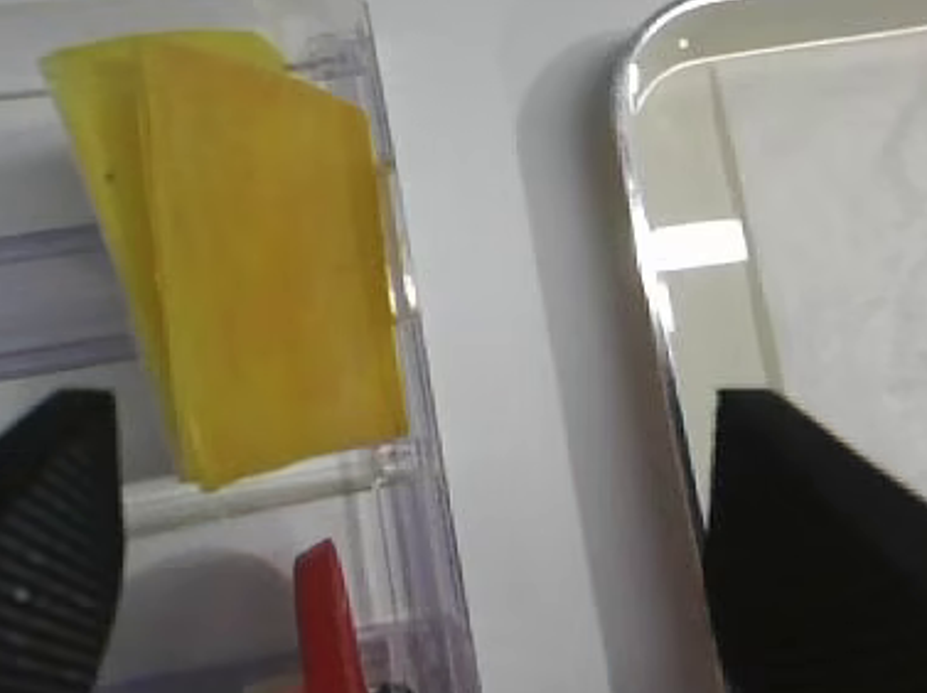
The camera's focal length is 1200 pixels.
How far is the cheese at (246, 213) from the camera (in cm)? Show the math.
Real span: about 9.1 cm
Endpoints: (184, 30), (329, 453)
Apparent span = sqrt((329 - 184)^2 + (453 - 30)^2) = 447 px
Distance from the camera = focal length * real span / apparent span = 1200 * 9.1 / 447 = 24.4 cm
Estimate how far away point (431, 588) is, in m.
0.291
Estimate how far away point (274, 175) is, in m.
0.252
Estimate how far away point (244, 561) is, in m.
0.292
